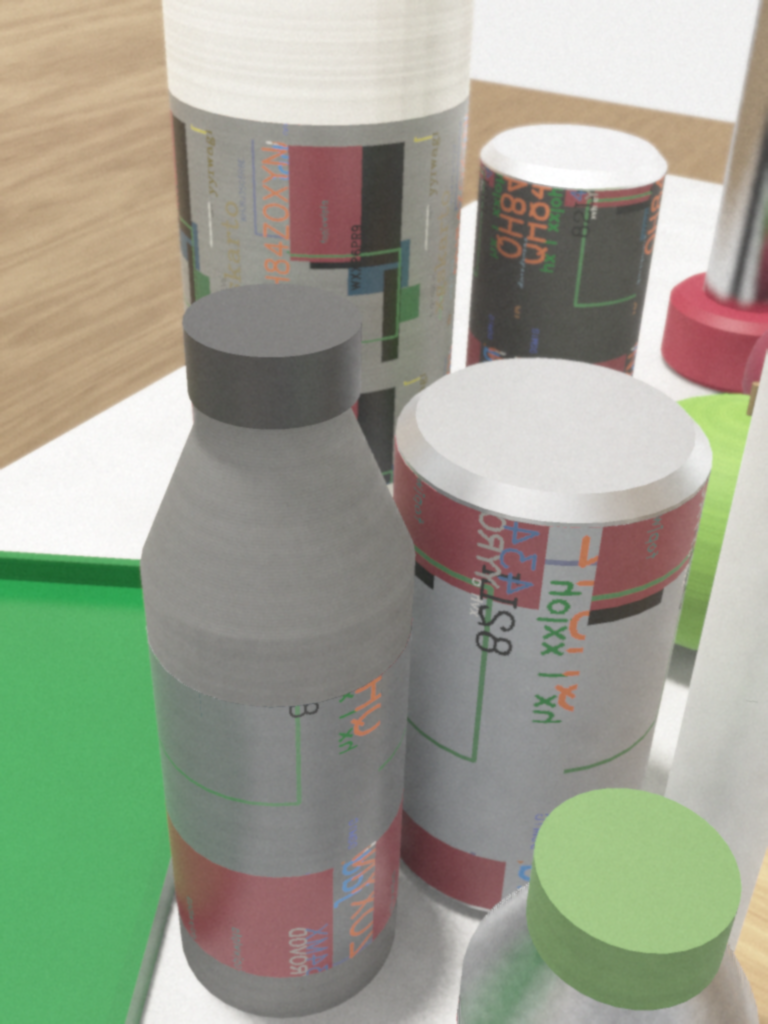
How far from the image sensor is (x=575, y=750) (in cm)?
24.9

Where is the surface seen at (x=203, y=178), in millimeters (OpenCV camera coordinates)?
(-51, -94, 324)

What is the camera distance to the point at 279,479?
193 mm

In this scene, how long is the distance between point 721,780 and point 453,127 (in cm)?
20.6

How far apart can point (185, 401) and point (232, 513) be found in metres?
0.32

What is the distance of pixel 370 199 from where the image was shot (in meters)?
0.32

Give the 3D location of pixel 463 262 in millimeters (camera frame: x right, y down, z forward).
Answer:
(44, -140, 646)

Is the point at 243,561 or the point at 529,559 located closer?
the point at 243,561

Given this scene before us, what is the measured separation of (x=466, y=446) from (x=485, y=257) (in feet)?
0.67

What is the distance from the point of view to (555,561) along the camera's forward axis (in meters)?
0.22

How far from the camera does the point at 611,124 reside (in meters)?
4.43

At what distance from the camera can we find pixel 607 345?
42.1cm

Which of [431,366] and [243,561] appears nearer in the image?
[243,561]

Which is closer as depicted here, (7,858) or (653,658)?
(653,658)

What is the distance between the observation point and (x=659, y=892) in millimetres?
165

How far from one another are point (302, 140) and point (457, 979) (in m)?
0.21

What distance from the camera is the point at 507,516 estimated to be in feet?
0.71
